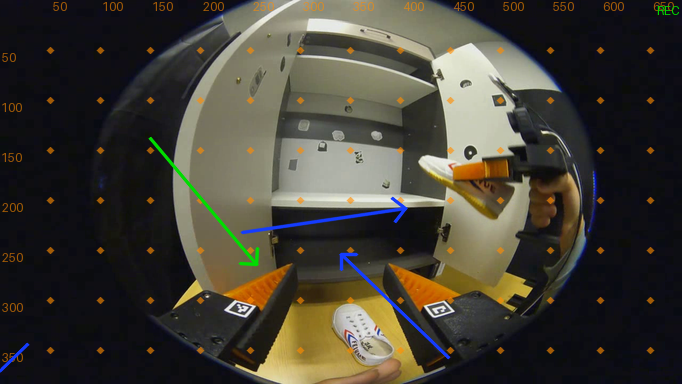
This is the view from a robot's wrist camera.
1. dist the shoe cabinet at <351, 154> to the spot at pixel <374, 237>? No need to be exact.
38cm or so.
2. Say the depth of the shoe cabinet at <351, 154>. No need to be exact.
65cm or so.
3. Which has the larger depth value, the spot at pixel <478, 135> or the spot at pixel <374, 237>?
That's the spot at pixel <374, 237>.
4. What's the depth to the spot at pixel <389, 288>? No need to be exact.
Roughly 12cm.
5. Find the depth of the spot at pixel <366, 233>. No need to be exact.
It's 66cm away.
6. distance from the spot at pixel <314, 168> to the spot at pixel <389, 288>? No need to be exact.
Roughly 57cm.
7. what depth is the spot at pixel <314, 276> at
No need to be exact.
That's 35cm.
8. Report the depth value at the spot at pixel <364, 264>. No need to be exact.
Looks like 41cm.
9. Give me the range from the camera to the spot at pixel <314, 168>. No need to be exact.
The depth is 63cm.
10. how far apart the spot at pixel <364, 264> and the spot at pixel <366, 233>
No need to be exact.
They're about 26cm apart.
